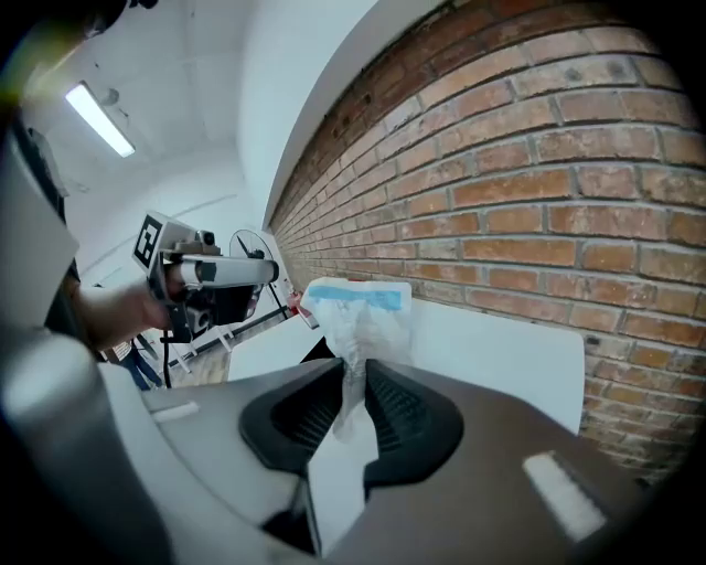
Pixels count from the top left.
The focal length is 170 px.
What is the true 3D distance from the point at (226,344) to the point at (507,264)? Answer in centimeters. 285.5 cm.
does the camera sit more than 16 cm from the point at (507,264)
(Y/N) Y.
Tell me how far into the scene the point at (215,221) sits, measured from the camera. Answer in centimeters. 204.5 cm.
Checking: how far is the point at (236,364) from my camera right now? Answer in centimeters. 42.5 cm.
